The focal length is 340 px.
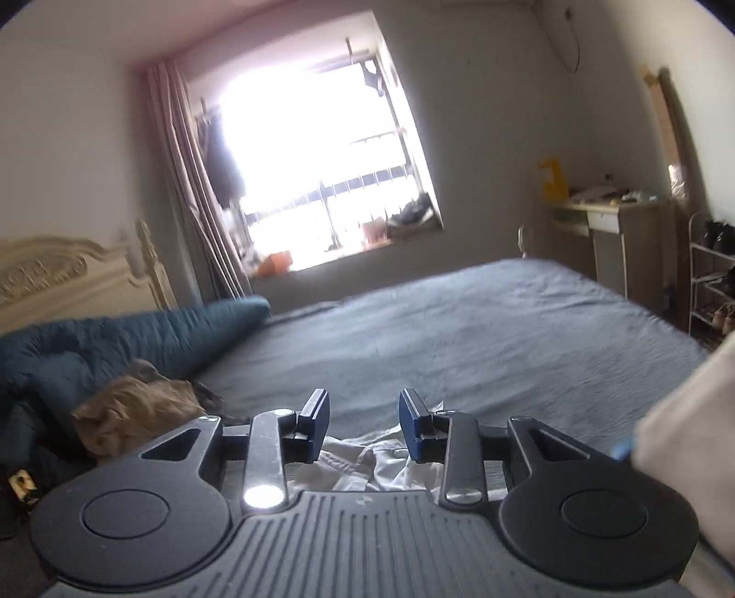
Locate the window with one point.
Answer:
[316, 175]

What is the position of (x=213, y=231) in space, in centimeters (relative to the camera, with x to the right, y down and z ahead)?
(-103.4, -59.0, 211.8)

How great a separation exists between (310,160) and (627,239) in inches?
93.90

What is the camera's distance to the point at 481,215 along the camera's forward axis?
6.616 feet

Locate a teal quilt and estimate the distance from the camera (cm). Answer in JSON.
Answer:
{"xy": [138, 330], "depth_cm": 110.0}

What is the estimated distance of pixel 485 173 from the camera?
192.6 cm

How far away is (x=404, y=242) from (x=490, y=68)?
53.17 inches

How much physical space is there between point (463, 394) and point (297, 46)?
2.62m

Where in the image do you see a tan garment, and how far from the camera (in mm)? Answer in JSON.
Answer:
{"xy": [138, 410], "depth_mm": 674}

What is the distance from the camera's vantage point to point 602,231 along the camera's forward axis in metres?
1.39

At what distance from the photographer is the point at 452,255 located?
212.9 cm

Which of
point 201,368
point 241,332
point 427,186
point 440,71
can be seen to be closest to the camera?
point 201,368

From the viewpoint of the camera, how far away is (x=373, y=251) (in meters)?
2.19

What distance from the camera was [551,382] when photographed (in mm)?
578

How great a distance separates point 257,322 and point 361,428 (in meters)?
1.06

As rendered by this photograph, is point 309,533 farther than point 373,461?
No

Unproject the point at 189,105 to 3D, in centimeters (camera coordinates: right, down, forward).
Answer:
(-129.9, -156.3, 192.9)

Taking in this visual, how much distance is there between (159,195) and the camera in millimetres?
1982

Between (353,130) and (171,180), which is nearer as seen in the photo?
(171,180)

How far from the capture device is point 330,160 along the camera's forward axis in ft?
8.72
